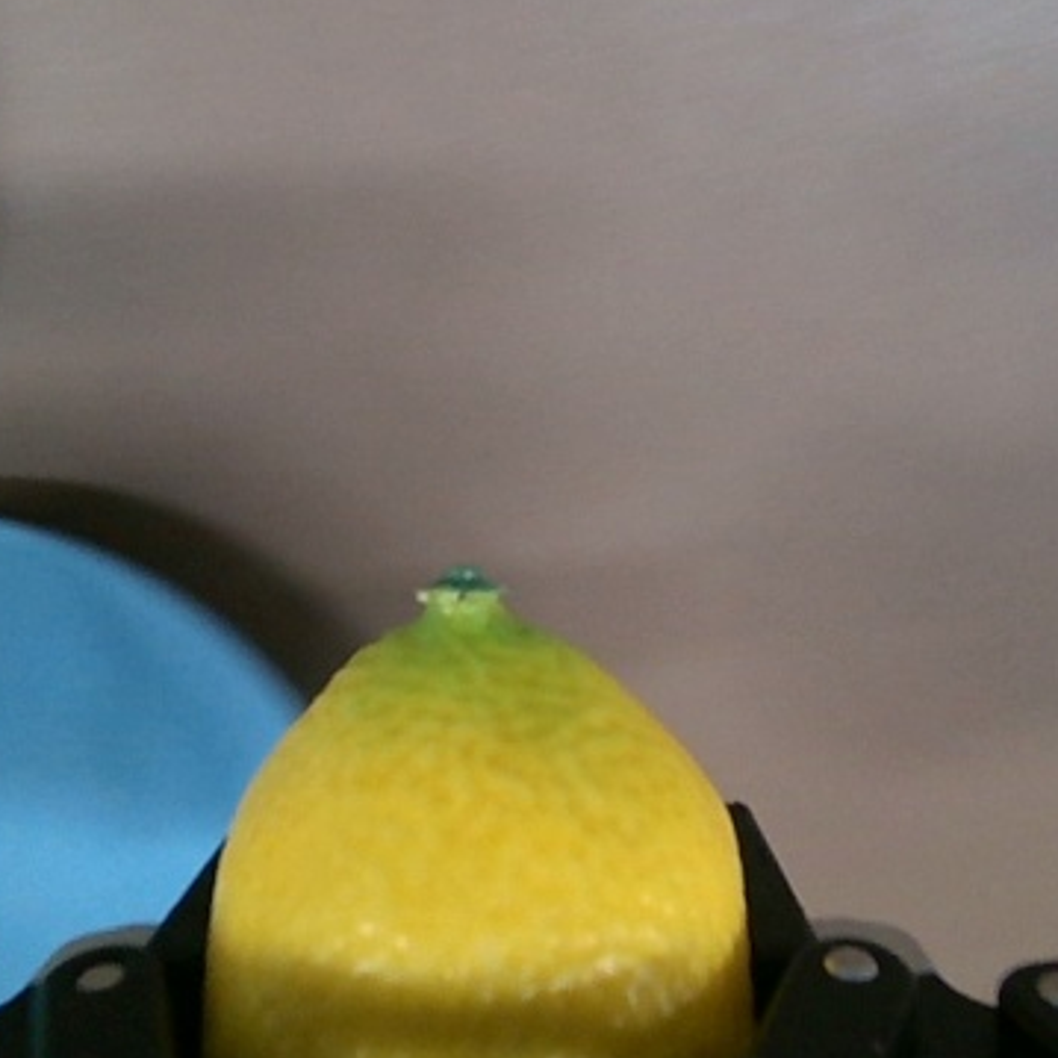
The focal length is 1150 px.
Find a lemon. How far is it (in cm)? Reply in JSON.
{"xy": [481, 918], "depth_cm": 10.1}
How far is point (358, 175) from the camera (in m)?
0.239
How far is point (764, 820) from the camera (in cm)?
28.5
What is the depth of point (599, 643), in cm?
27.0
